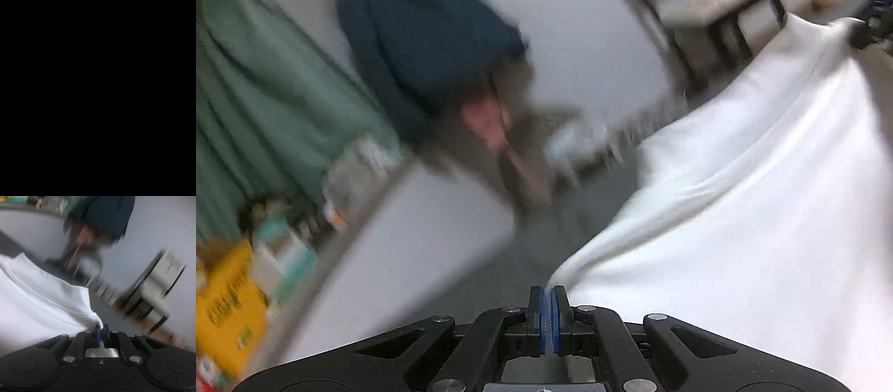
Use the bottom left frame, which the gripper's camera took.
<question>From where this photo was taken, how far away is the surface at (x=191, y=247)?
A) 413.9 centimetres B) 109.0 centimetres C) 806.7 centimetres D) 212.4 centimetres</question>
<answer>B) 109.0 centimetres</answer>
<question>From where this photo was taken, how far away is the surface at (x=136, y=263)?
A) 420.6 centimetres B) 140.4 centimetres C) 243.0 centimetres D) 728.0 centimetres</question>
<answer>B) 140.4 centimetres</answer>
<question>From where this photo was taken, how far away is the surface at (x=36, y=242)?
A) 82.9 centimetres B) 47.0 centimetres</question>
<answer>A) 82.9 centimetres</answer>
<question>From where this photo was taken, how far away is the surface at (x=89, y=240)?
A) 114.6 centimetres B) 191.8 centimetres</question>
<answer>A) 114.6 centimetres</answer>
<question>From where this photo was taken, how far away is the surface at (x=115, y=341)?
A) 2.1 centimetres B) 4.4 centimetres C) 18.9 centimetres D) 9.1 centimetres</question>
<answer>D) 9.1 centimetres</answer>
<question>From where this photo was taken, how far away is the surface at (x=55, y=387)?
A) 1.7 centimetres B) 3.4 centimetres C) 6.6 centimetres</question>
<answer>B) 3.4 centimetres</answer>
